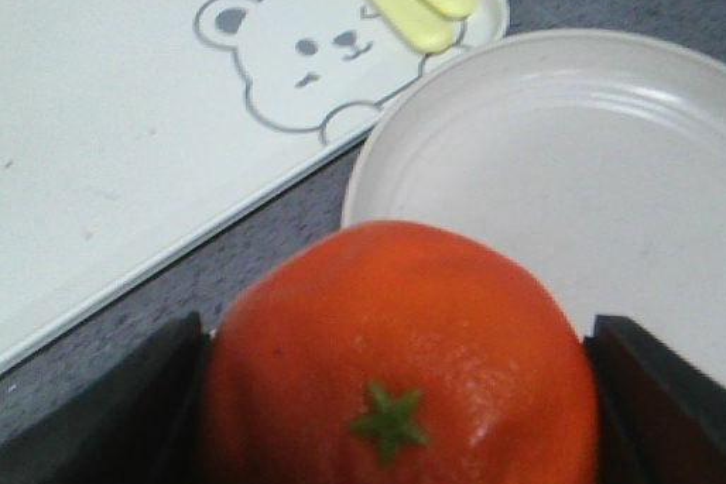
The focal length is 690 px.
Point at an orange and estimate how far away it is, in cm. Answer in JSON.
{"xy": [400, 402], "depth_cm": 8.5}
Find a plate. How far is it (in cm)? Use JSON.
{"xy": [673, 199], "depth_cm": 28.2}
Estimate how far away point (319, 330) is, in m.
0.095
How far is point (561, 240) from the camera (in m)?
0.269
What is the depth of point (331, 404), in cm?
8.8
